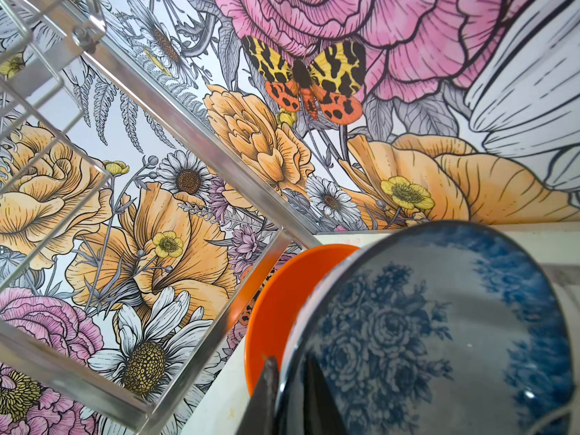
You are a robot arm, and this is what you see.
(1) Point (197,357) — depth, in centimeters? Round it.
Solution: Around 18 cm.
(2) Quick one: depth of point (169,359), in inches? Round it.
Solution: The depth is 21 in.
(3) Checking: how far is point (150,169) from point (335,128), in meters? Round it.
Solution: I get 0.45 m.
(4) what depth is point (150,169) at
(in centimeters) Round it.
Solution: It's 55 cm away.
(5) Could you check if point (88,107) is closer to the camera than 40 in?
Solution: yep
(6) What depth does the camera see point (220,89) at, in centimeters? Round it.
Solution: It's 40 cm away.
